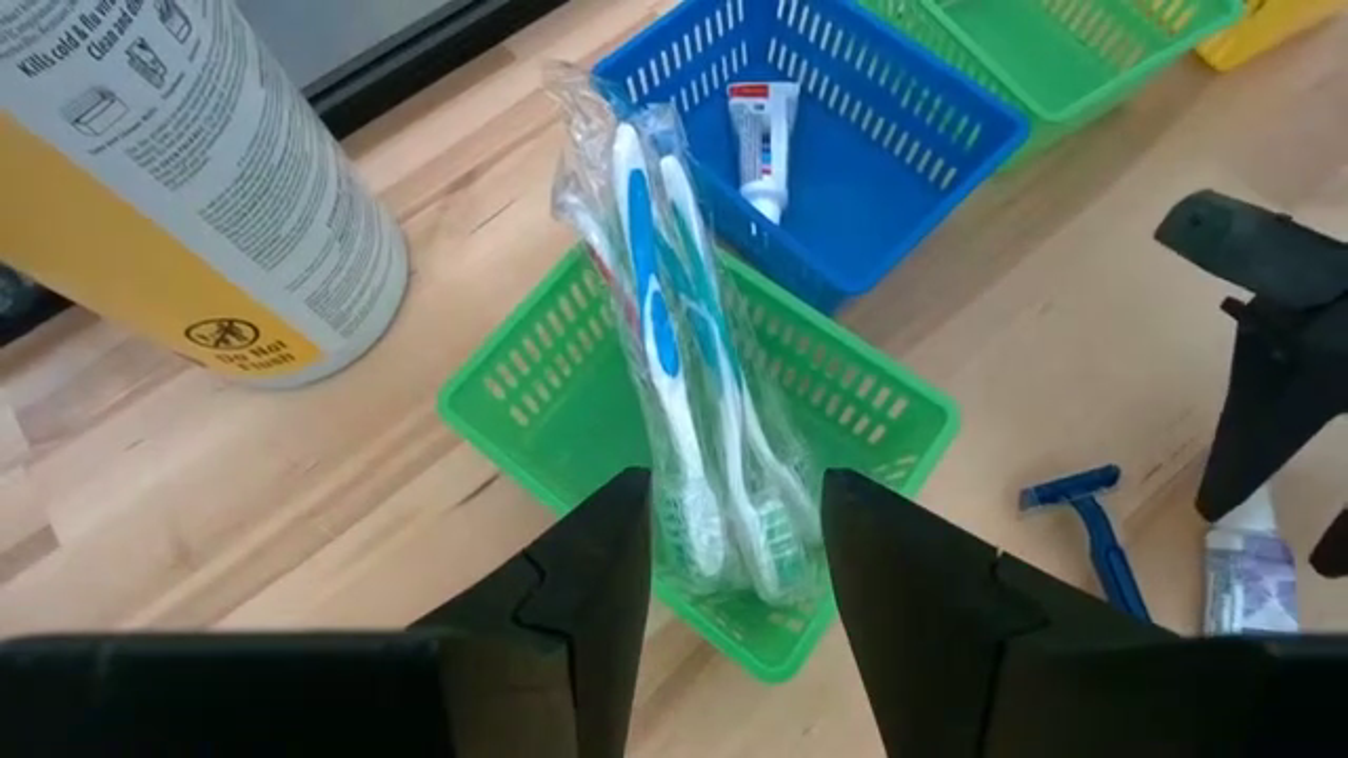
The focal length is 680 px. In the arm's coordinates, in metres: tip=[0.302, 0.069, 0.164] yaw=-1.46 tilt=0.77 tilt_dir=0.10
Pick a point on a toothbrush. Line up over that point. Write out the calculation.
Toothbrush: pixel (696, 514)
Going straight down, the gripper lands at: (709, 601)
Error right in the image ≈ -0.004 m
Error up in the image ≈ 0.029 m
Image right, in the arm's axes = (cos(yaw), sin(yaw)) = (cos(-1.46), sin(-1.46)) = (0.111, -0.994)
Image up, in the arm's axes = (-sin(yaw), cos(yaw)) = (0.994, 0.111)
Move = error right × image right + error up × image up = -0.004 × (0.111, -0.994) + 0.029 × (0.994, 0.111) = (0.028, 0.007) m
Goal = tip + move = (0.302, 0.069) + (0.028, 0.007) = (0.330, 0.076) m
Distance to move = √(0.028² + 0.007²) = 0.029 m
Lined up before the move (within 0.02 m)? 0.029 ≥ 0.02, so no
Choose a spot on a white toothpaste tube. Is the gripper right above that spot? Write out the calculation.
White toothpaste tube: pixel (765, 102)
Going straight down, the gripper lands at: (709, 601)
Error right in the image ≈ 0.034 m
Error up in the image ≈ 0.241 m
Image right, in the arm's axes = (cos(yaw), sin(yaw)) = (cos(-1.46), sin(-1.46)) = (0.111, -0.994)
Image up, in the arm's axes = (-sin(yaw), cos(yaw)) = (0.994, 0.111)
Move = error right × image right + error up × image up = 0.034 × (0.111, -0.994) + 0.241 × (0.994, 0.111) = (0.243, -0.007) m
Goal = tip + move = (0.302, 0.069) + (0.243, -0.007) = (0.545, 0.062) m
Distance to move = √(0.243² + (-0.007)²) = 0.243 m
Lined up (within 0.02 m)? 0.243 ≥ 0.02, so no
